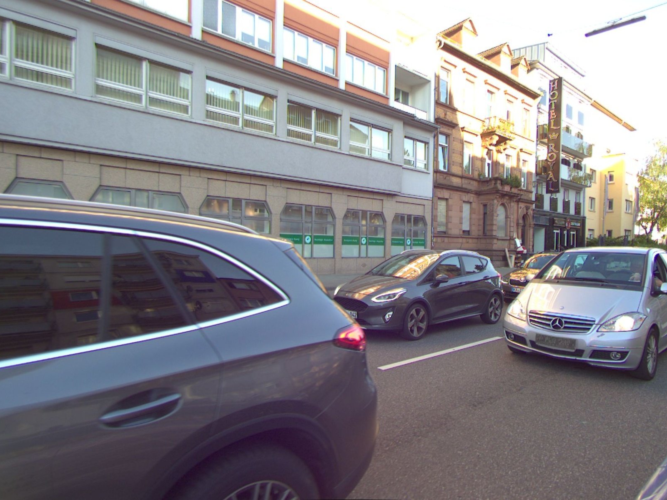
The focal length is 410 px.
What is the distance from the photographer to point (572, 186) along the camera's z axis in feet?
120

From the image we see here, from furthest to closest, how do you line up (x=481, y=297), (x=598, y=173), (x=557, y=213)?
(x=598, y=173)
(x=557, y=213)
(x=481, y=297)

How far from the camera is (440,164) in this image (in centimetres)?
2549

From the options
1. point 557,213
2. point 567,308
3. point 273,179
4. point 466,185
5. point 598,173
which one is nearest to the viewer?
point 567,308

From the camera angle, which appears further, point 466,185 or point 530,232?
point 530,232

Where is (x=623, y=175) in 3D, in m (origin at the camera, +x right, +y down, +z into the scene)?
(29.08, -7.21, 40.01)

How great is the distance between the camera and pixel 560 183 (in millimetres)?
30637

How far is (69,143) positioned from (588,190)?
1649 inches

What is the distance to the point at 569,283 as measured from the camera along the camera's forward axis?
549cm

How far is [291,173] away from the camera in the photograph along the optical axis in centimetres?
1720

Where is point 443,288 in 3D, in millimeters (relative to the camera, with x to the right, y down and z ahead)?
(1967, 658, 7259)

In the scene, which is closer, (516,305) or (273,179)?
(516,305)

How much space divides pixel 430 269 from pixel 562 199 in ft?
111

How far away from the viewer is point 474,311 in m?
7.93

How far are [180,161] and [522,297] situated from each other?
40.3 feet

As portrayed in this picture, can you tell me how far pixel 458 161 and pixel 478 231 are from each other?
15.8ft

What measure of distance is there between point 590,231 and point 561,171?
1290 cm

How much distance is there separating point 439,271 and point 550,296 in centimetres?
294

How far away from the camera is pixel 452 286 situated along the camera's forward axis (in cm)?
739

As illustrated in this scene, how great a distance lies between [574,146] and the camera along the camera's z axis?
3461 cm

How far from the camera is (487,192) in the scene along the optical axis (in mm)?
26595

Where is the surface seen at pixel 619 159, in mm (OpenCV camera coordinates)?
(28813, -8734, 40215)

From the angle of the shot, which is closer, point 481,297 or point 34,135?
point 481,297
